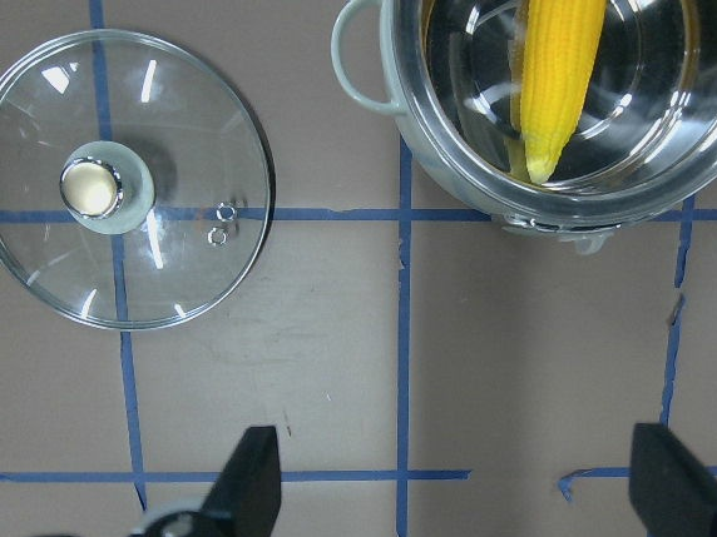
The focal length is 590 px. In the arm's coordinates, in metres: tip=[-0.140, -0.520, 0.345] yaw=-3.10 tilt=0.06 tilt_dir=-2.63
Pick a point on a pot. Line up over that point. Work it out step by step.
Pot: pixel (690, 71)
Spot straight below the gripper: (413, 271)
Offset right in the picture ≈ 0.189 m
Offset up in the picture ≈ 0.143 m
Picture right, in the arm's axes = (cos(yaw), sin(yaw)) = (cos(-3.10), sin(-3.10)) = (-0.999, -0.042)
Picture up, in the arm's axes = (-sin(yaw), cos(yaw)) = (0.042, -0.999)
Move = offset right × picture right + offset up × picture up = 0.189 × (-0.999, -0.042) + 0.143 × (0.042, -0.999) = (-0.183, -0.151) m
Target = tip + move = (-0.140, -0.520) + (-0.183, -0.151) = (-0.323, -0.671) m
Length of the move = √((-0.183)² + (-0.151)²) = 0.237 m
Already lined up (within 0.02 m)? 0.237 ≥ 0.02, so no
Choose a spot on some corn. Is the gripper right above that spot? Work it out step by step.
Corn: pixel (564, 28)
Spot straight below the gripper: (413, 271)
Offset right in the picture ≈ 0.096 m
Offset up in the picture ≈ 0.166 m
Picture right, in the arm's axes = (cos(yaw), sin(yaw)) = (cos(-3.10), sin(-3.10)) = (-0.999, -0.042)
Picture up, in the arm's axes = (-sin(yaw), cos(yaw)) = (0.042, -0.999)
Move = offset right × picture right + offset up × picture up = 0.096 × (-0.999, -0.042) + 0.166 × (0.042, -0.999) = (-0.089, -0.170) m
Target = tip + move = (-0.140, -0.520) + (-0.089, -0.170) = (-0.229, -0.690) m
Length of the move = √((-0.089)² + (-0.170)²) = 0.192 m
Lined up (within 0.02 m)? 0.192 ≥ 0.02, so no
